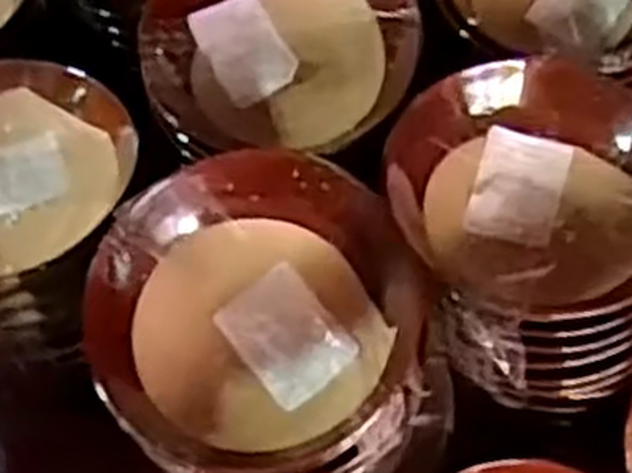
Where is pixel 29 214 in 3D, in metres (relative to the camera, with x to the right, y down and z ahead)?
(-0.173, -0.013, 0.673)

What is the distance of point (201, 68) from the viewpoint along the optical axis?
66.5 centimetres

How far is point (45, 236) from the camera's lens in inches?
26.20

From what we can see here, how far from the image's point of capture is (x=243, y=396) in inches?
21.28

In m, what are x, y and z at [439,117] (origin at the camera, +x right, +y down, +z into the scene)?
(0.067, -0.064, 0.593)

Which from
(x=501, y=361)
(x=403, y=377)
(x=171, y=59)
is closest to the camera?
(x=403, y=377)

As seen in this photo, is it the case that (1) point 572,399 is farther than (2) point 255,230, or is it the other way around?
(1) point 572,399

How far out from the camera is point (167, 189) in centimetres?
56.2

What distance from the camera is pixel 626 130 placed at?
58.2cm

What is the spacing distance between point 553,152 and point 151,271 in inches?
9.29

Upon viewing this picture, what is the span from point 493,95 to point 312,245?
0.12m

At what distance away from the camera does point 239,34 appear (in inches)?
27.25

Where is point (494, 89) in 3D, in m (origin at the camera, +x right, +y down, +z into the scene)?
(0.095, -0.078, 0.580)

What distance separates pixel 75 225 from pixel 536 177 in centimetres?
27.3

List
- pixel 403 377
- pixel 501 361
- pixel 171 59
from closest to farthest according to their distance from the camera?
pixel 403 377 < pixel 501 361 < pixel 171 59

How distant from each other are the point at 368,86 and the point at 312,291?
161 millimetres

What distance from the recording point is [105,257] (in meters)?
0.55

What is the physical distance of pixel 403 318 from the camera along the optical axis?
52.8cm

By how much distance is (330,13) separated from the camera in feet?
2.21

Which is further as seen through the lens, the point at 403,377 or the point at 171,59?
the point at 171,59

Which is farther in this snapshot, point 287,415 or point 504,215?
point 504,215

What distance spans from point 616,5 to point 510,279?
24.6 centimetres

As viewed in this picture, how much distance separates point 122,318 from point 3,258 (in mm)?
137
